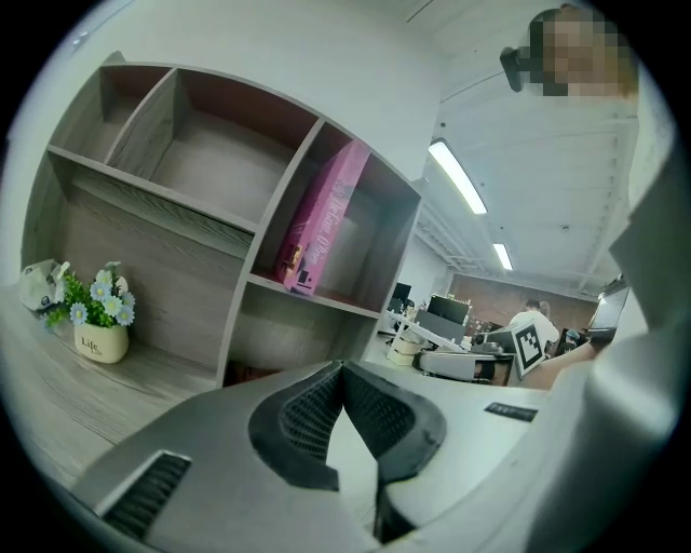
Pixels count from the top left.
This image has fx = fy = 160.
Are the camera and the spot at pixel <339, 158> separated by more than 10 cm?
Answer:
yes
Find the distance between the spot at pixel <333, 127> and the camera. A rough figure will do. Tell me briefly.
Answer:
Estimated at 22 cm.
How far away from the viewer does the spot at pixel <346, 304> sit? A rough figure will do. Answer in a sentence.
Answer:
The spot at pixel <346, 304> sits about 28 cm away.
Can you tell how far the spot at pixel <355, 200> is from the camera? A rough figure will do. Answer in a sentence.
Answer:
The depth is 40 cm.
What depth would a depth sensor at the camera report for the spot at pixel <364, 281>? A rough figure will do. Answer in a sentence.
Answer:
Its depth is about 41 cm.
